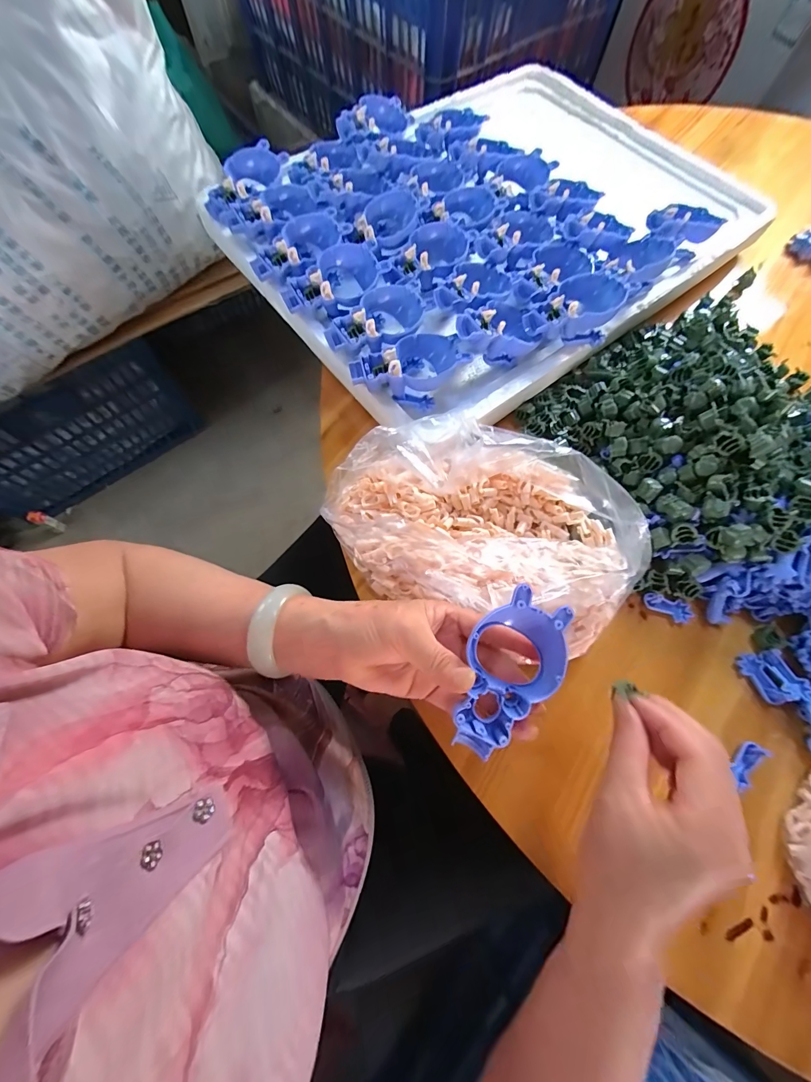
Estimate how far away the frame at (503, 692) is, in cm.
22.7
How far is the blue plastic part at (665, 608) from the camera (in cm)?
31.3
